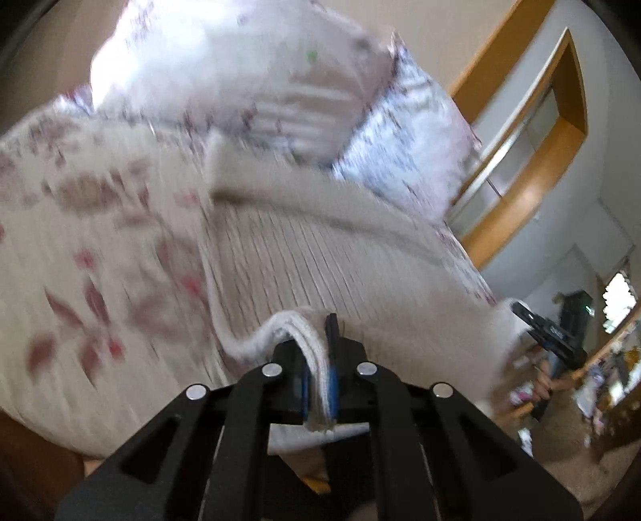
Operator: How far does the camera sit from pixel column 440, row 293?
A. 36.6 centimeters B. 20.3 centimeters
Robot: A
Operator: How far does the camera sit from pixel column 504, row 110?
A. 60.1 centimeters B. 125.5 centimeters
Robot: A
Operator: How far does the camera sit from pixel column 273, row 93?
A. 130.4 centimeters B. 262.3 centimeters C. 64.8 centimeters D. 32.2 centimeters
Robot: D
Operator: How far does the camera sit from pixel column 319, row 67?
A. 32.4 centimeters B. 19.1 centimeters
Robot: A
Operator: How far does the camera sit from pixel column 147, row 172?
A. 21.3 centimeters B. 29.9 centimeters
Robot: A
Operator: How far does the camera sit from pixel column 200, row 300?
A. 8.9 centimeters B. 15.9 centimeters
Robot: B
